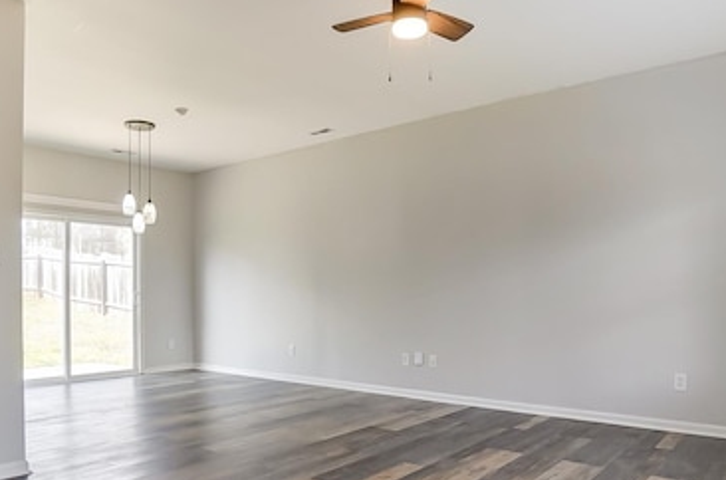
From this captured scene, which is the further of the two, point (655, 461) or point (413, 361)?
point (413, 361)

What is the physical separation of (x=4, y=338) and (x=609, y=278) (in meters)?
4.31

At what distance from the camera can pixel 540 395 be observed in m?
4.75

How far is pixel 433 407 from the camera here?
16.7 feet

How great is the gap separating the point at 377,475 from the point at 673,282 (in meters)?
2.71

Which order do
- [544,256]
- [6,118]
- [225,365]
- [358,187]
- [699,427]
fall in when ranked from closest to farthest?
[6,118], [699,427], [544,256], [358,187], [225,365]

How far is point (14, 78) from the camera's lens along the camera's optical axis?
3400 mm

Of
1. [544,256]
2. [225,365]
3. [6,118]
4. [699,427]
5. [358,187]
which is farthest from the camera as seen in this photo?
[225,365]

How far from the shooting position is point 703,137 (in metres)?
4.22

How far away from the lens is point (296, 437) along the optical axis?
403 centimetres

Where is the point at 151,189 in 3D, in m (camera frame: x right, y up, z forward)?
(-2.91, 0.66, 7.71)

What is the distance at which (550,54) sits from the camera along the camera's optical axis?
420 cm

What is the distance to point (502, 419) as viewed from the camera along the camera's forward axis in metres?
4.57

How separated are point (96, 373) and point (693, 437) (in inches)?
256

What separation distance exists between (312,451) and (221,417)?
1.38m

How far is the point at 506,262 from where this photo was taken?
5.07 meters

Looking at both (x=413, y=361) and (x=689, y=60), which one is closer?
(x=689, y=60)

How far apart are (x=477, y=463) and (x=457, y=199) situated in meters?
2.75

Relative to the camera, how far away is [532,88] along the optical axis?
4902 millimetres

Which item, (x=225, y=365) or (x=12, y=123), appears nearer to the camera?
(x=12, y=123)

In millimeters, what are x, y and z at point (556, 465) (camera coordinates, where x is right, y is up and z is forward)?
(1202, -1408, 3342)

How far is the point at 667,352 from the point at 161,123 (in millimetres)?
5103

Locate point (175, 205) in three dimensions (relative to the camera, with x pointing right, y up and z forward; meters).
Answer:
(-2.68, 0.46, 7.98)
